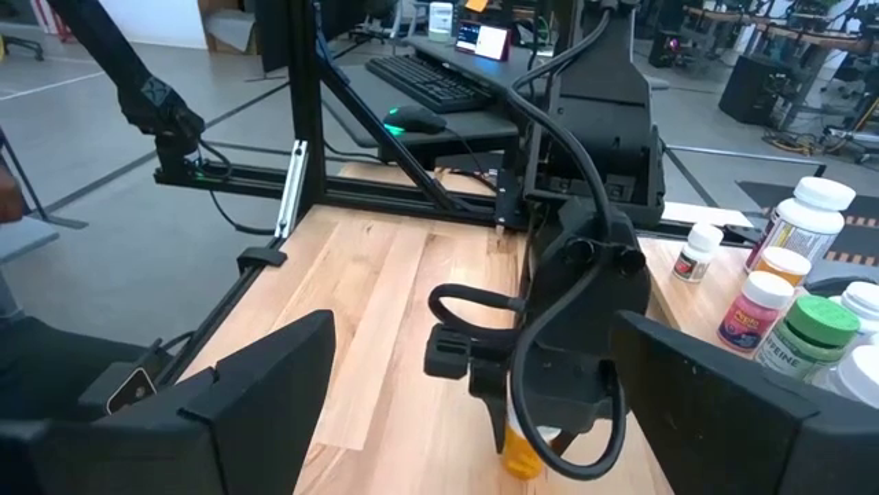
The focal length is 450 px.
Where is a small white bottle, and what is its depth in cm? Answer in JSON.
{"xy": [706, 235], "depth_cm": 53.5}
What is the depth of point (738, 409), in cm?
6.8
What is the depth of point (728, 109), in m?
4.391
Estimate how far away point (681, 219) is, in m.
0.781
